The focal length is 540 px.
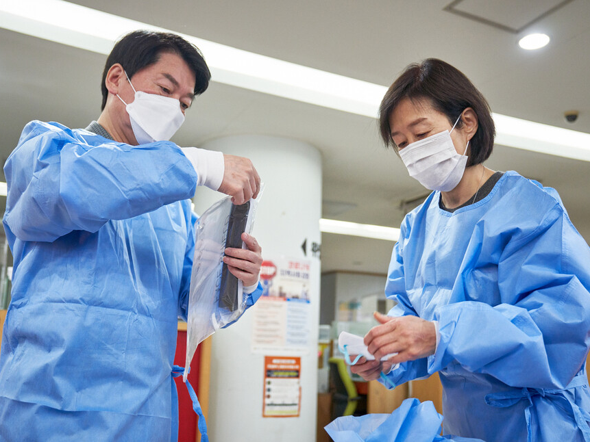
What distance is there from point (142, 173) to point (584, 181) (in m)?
5.23

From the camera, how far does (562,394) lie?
3.33 ft

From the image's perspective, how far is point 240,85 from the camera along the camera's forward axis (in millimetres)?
3330

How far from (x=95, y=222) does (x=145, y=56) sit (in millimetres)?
507

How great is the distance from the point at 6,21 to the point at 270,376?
283cm

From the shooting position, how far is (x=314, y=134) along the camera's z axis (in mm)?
4227

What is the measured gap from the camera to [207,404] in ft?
12.6

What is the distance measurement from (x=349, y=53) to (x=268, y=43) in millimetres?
472

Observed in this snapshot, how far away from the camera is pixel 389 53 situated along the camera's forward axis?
3.06 metres

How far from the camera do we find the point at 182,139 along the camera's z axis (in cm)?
452

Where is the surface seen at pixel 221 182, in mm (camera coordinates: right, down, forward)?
(-142, -75, 1038)

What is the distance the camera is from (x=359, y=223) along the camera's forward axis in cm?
743

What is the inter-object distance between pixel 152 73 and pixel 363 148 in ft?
11.0

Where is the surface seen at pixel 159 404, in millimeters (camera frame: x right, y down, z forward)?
(-279, 376, 1097)

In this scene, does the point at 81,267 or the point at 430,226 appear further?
the point at 430,226

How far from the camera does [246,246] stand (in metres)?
1.22

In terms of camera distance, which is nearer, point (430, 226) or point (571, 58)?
point (430, 226)

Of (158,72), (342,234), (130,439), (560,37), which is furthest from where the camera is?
(342,234)

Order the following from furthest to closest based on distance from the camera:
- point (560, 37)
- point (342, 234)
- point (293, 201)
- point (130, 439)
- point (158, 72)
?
point (342, 234), point (293, 201), point (560, 37), point (158, 72), point (130, 439)

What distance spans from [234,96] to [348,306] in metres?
8.43

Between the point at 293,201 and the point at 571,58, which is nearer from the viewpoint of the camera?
the point at 571,58

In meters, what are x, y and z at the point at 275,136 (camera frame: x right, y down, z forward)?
(-0.16, -0.68, 4.31)

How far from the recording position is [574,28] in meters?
2.77
